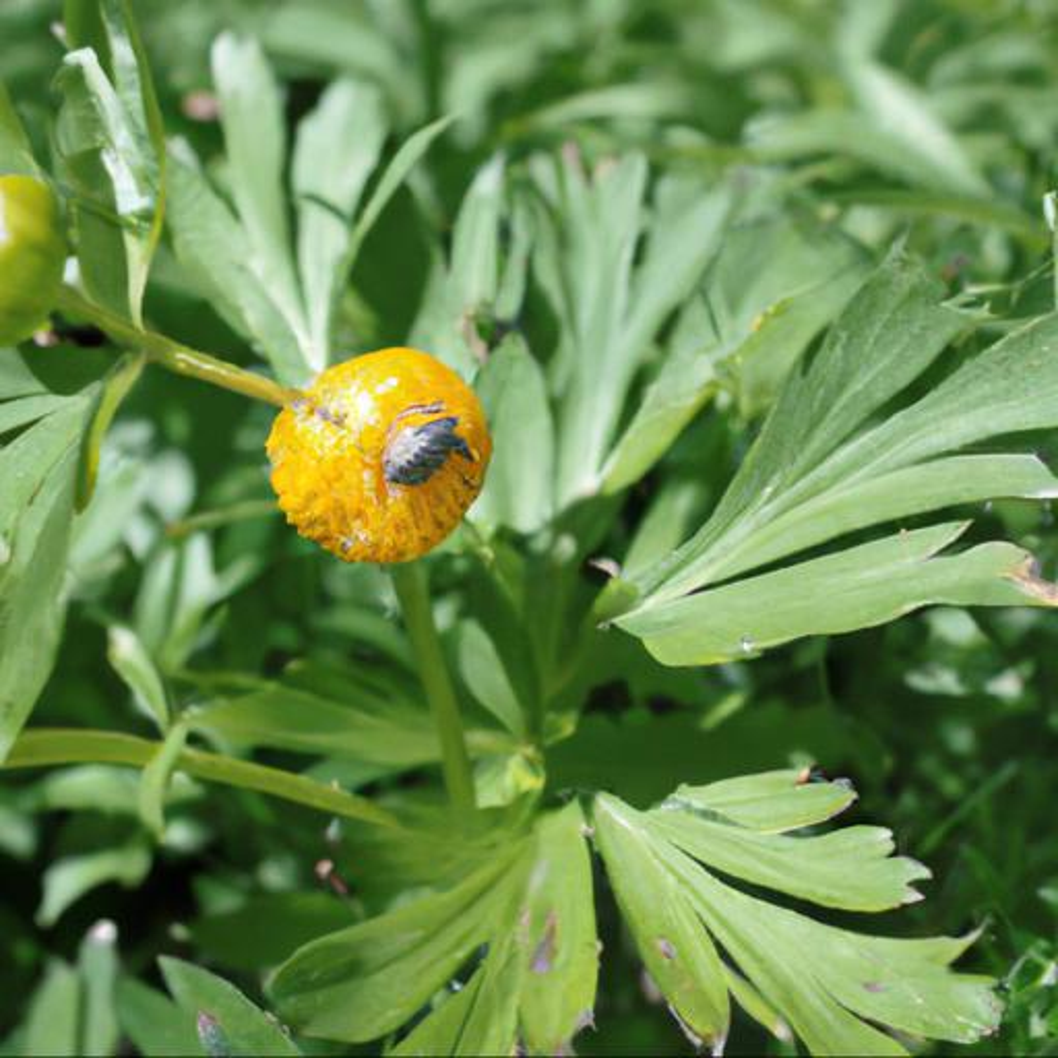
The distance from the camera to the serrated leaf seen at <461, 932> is 0.242 m.
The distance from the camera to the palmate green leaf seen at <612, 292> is 0.295 m.
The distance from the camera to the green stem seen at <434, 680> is 0.258 m.
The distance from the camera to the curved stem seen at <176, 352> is 0.242 m.
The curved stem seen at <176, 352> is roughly 0.003 m across.
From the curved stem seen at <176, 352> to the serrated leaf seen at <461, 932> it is 0.067 m.
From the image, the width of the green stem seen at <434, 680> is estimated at 0.003 m.
